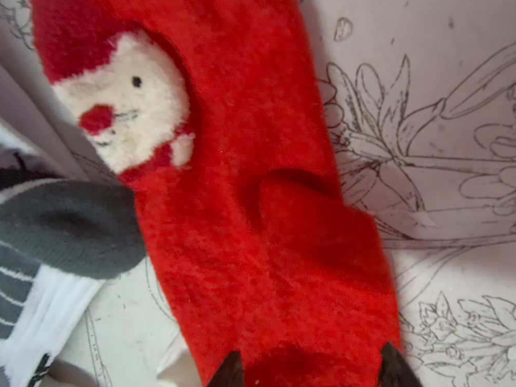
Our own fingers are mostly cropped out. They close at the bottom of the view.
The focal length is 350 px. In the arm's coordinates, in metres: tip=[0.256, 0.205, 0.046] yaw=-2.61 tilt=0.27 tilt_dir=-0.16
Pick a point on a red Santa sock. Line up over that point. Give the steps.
Red Santa sock: pixel (270, 260)
Where the gripper would land: (330, 303)
Offset right in the picture ≈ -0.020 m
Offset up in the picture ≈ 0.015 m
Picture right, in the arm's axes = (cos(yaw), sin(yaw)) = (cos(-2.61), sin(-2.61)) = (-0.862, -0.507)
Picture up, in the arm's axes = (-sin(yaw), cos(yaw)) = (0.507, -0.862)
Move = offset right × picture right + offset up × picture up = -0.020 × (-0.862, -0.507) + 0.015 × (0.507, -0.862) = (0.025, -0.003) m
Goal = tip + move = (0.256, 0.205) + (0.025, -0.003) = (0.281, 0.202) m
Length of the move = √(0.025² + (-0.003)²) = 0.025 m
Lined up before the move (within 0.02 m)? 0.025 ≥ 0.02, so no
